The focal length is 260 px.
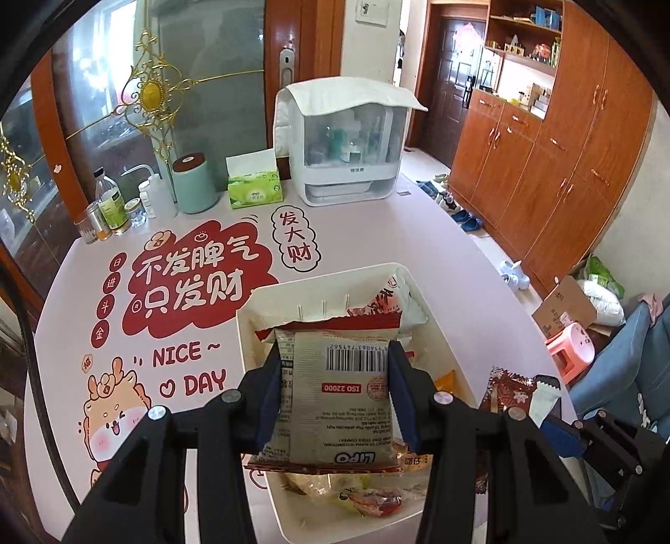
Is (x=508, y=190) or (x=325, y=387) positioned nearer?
(x=325, y=387)

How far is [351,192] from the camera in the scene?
599 mm

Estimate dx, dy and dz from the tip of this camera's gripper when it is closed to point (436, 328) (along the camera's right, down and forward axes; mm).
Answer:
(131, 22, 177)

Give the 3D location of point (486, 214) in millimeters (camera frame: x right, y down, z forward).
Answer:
(1234, -553, 1757)

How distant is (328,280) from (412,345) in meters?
0.158

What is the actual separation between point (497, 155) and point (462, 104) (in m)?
1.119

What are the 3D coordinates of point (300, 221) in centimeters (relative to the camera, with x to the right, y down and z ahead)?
(-7.3, -13.7, 55.9)

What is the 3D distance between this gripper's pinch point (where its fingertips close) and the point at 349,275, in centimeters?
23.7

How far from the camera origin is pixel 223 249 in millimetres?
495

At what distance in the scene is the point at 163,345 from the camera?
0.349m

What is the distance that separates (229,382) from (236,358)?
39mm

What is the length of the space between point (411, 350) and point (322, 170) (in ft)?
1.294

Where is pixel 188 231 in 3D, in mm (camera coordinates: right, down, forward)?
(-341, -123, 529)

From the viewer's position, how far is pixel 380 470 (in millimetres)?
87

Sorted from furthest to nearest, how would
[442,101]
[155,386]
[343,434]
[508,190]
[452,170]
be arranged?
1. [442,101]
2. [452,170]
3. [508,190]
4. [155,386]
5. [343,434]

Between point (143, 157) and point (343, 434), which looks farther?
point (143, 157)

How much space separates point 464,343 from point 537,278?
160.3 cm

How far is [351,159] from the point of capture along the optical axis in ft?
1.697

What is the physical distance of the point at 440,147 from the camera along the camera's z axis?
2.579 meters

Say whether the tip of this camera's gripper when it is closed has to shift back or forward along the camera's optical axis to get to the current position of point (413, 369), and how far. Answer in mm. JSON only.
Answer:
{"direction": "back", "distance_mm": 39}

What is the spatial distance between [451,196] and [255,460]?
7.484 ft

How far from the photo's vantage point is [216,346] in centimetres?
36.2

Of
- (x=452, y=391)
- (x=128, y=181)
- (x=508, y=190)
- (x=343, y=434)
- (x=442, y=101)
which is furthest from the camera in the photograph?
(x=442, y=101)

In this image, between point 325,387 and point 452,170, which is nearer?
point 325,387

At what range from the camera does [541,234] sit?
129.5 cm

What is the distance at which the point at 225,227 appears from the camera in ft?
1.772

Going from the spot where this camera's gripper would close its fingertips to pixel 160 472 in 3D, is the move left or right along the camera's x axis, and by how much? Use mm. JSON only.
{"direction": "left", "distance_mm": 44}
